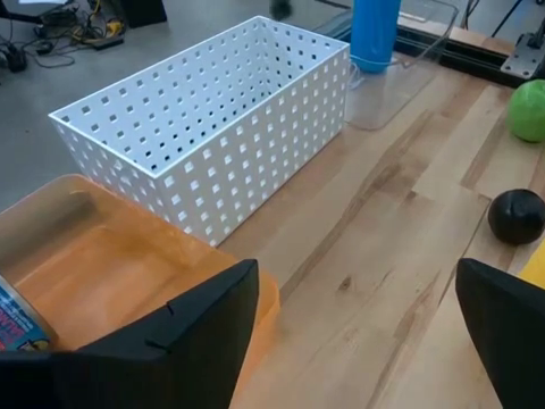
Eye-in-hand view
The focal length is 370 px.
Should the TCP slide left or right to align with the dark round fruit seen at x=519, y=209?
right
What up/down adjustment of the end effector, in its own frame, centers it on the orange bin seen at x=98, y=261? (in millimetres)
117mm down
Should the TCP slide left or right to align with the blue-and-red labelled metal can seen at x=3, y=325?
left
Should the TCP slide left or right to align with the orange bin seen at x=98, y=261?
left
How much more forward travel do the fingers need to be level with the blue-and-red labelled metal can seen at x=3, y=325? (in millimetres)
approximately 112mm
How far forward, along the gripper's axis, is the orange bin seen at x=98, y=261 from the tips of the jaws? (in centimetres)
approximately 22.2cm
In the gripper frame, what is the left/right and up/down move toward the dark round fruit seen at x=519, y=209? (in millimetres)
182mm to the right, 72mm down
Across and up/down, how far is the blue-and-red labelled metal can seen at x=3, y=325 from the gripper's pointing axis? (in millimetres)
234mm to the left, 108mm down
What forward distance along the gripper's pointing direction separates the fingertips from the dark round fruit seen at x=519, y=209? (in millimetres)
approximately 249mm
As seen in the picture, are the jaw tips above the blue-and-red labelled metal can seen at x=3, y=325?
yes
